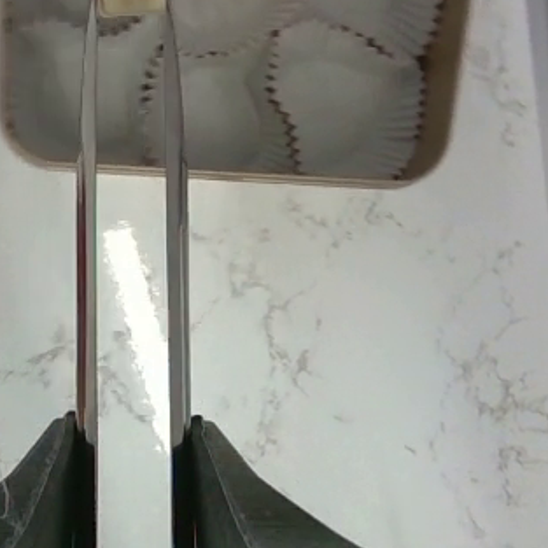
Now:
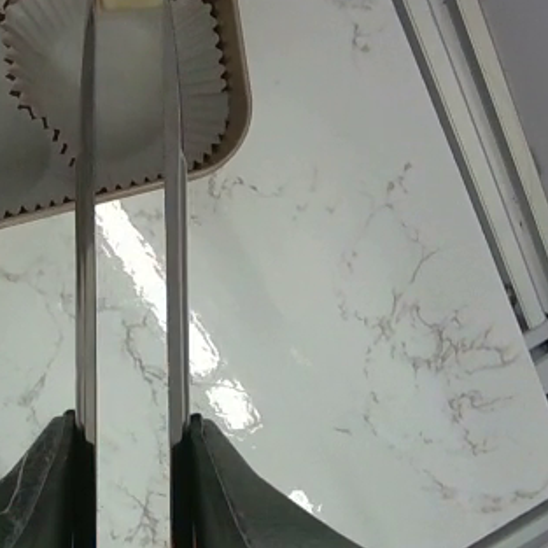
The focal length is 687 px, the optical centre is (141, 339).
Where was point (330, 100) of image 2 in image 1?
[474, 175]
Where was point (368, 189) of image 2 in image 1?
[483, 253]
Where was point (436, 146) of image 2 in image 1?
[543, 234]
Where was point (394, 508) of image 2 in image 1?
[432, 533]
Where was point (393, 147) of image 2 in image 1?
[510, 226]
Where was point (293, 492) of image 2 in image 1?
[355, 492]
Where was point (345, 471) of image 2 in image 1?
[402, 487]
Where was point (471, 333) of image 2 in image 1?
[531, 396]
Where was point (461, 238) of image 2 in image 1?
[543, 314]
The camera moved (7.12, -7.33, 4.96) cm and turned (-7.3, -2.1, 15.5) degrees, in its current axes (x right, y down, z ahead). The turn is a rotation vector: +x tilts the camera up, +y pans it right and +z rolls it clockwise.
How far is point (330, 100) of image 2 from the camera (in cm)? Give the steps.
Same point in image 1: (474, 175)
Lens distortion: small
Corrected for the turn = (474, 175) rotated by (7.3, 2.1, -15.5) degrees = (450, -18)
Shift in x = 450 - 330 = 120 px
Pixels from centre = 450 - 141 = 309 px
Depth = (focal length * move right - pixels from centre * move ahead) / shift = (687 * 7.12 - 309 * 4.96) / 120 = (4891.44 - 1532.64) / 120 = 3358.8 / 120 = 28.0 cm
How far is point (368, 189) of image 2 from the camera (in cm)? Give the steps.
Same point in image 1: (483, 253)
Lens distortion: small
Corrected for the turn = (483, 253) rotated by (7.3, 2.1, -15.5) degrees = (477, 63)
Shift in y = 63 - 189 = -126 px
Pixels from centre = 63 - 339 = -276 px
Depth = (focal length * move down - pixels from centre * move ahead) / shift = (687 * (-7.33) - (-276) * 4.96) / (-126) = (-5035.71 - (-1368.96)) / (-126) = -3666.75 / (-126) = 29.1 cm
